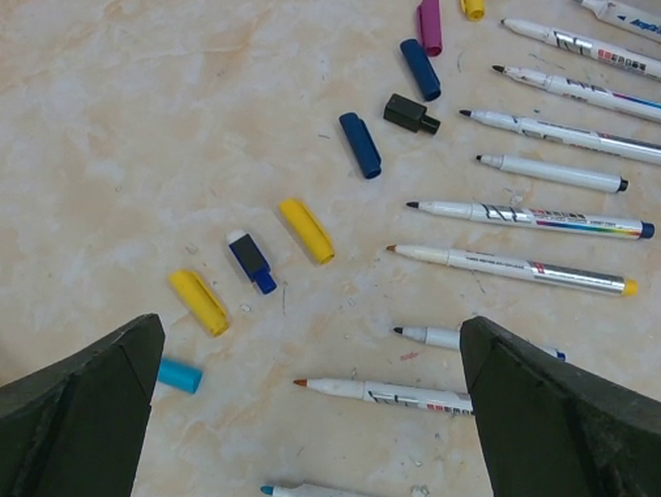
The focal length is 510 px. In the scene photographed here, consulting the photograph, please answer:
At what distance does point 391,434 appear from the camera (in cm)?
25.7

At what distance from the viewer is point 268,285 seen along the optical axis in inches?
10.88

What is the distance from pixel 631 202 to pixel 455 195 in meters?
0.102

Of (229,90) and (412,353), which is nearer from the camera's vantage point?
(412,353)

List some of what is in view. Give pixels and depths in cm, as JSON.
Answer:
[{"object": "bench", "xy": [82, 109], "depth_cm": 32.4}]

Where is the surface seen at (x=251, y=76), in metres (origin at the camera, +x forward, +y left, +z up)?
(0.333, 0.052, 0.111)

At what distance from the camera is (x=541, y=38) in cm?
33.7

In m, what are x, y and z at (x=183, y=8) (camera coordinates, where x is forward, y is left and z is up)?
(0.353, 0.102, 0.166)

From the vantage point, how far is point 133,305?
0.279 meters

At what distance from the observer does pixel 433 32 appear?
33.3cm

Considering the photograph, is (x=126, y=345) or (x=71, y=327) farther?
(x=71, y=327)

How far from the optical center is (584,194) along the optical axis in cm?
30.4

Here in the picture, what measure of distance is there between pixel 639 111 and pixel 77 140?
34.6 cm

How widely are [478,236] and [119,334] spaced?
220 millimetres

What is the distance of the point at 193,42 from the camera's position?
342 mm

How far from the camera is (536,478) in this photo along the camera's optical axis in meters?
0.099

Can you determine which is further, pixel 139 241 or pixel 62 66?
pixel 62 66

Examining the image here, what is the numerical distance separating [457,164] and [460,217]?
35 millimetres
